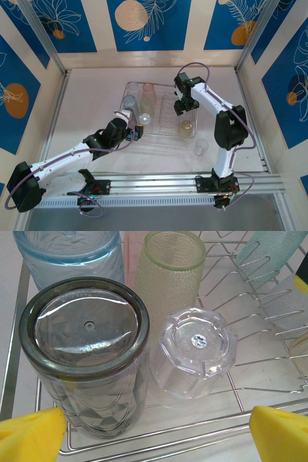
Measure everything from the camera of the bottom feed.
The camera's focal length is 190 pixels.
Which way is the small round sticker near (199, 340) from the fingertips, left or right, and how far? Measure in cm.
About 3.5 cm right.
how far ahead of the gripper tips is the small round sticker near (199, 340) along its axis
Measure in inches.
The small round sticker near (199, 340): 2.9 in.
